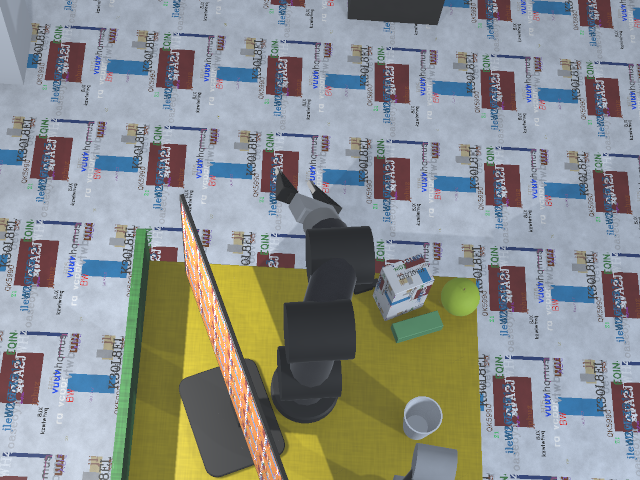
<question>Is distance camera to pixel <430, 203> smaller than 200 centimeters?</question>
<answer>No</answer>
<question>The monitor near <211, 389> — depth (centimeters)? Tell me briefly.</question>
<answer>Close to 231 centimeters.</answer>
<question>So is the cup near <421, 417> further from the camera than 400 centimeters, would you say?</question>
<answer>No</answer>
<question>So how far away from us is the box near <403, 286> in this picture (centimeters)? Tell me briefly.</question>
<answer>Roughly 227 centimeters from the viewpoint.</answer>
